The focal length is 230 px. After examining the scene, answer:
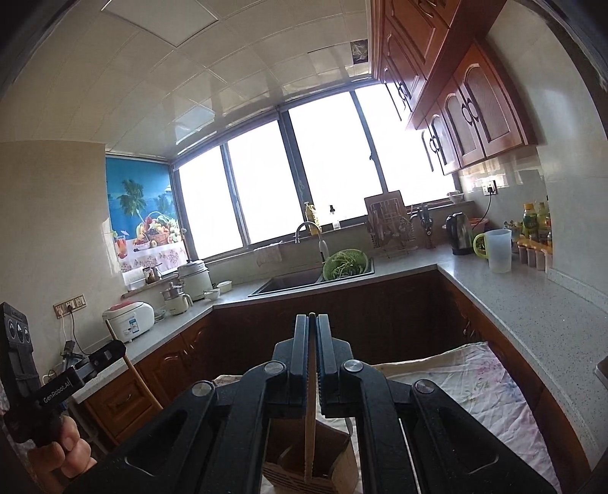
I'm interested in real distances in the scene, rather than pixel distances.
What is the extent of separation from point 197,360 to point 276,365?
145.4cm

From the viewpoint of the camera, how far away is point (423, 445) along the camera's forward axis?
45mm

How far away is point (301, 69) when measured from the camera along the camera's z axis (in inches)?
51.47

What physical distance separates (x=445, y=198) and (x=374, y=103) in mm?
1026

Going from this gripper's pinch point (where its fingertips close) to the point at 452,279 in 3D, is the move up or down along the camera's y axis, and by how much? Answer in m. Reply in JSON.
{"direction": "down", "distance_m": 0.046}

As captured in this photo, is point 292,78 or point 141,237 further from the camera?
point 141,237

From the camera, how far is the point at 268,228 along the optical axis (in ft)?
6.939

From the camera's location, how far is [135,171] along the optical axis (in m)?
1.638

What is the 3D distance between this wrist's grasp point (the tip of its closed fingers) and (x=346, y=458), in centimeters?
23.6

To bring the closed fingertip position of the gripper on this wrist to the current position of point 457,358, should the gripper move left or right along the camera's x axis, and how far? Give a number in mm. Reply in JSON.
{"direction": "right", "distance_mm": 360}

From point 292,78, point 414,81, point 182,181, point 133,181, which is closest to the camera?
point 414,81

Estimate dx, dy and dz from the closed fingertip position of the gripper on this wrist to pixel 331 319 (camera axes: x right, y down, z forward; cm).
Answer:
(13.0, 30.2, 117.8)

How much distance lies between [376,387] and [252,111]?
2328 mm

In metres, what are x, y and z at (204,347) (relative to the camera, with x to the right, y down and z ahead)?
(-0.672, 0.557, 1.328)

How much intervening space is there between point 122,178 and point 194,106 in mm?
908

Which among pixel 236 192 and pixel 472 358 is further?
pixel 236 192

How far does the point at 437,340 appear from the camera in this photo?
116.4cm

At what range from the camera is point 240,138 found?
2.007 metres

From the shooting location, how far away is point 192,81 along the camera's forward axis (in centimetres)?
104.5

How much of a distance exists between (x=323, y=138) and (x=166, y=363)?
6.615 ft

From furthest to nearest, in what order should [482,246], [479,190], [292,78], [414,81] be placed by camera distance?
[292,78]
[479,190]
[414,81]
[482,246]

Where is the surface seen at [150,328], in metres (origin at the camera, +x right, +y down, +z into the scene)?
(-1.026, 0.440, 1.218)

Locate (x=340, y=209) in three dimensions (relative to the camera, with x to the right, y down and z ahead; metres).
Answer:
(0.262, -0.422, 1.897)

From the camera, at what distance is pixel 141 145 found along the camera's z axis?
1555 millimetres

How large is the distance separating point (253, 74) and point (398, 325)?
189.1cm

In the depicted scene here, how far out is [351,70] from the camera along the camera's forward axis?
56.05 inches
